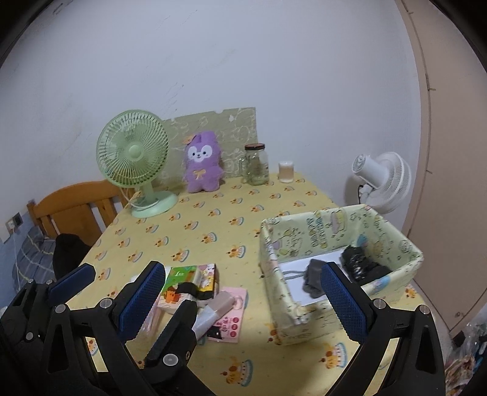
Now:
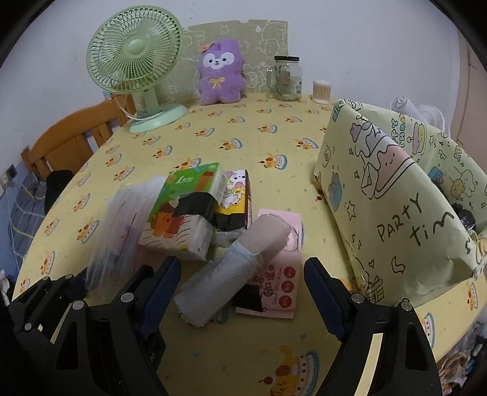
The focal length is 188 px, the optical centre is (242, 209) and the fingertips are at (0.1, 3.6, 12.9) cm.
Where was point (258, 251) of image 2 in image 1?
[216, 310]
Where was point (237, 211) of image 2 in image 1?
[208, 289]
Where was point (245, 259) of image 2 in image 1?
[211, 314]
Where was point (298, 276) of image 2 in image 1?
[240, 322]
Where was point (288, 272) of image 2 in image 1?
[235, 319]
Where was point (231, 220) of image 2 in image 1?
[205, 294]
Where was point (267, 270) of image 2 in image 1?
[223, 319]
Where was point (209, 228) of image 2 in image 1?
[194, 299]
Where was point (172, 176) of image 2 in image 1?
[172, 270]
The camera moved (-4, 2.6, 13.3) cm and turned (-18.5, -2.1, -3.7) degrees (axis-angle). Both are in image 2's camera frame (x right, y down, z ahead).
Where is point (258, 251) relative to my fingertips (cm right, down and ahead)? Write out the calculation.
Match in image 1: (216, 310)
Lens distortion: too large to triangulate
Estimated depth ≈ 11.5 cm
Right of the camera = (x − centre x) × depth / focal length = (258 − 242) × 11.5 / 188 = 1.0 cm
Down from the camera = (y − centre y) × depth / focal length = (251 − 209) × 11.5 / 188 = 2.6 cm
From the fingertips = (right, down, depth) − fingertips = (1.0, 2.6, 11.5) − (0.1, 3.6, 12.9) = (0.9, -1.0, -1.4) cm
Would closing now pinch that exact spot? maybe
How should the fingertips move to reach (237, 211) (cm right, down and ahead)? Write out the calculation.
Match in image 1: (208, 289)
Lens distortion: too large to triangulate
Estimated depth ≈ 14.8 cm
Right of the camera = (x − centre x) × depth / focal length = (237 − 242) × 14.8 / 188 = -0.4 cm
Down from the camera = (y − centre y) × depth / focal length = (211 − 209) × 14.8 / 188 = 0.2 cm
From the fingertips = (right, down, depth) − fingertips = (-0.4, 0.2, 14.8) − (0.1, 3.6, 12.9) = (-0.5, -3.4, 1.9) cm
Would closing now pinch that exact spot? no
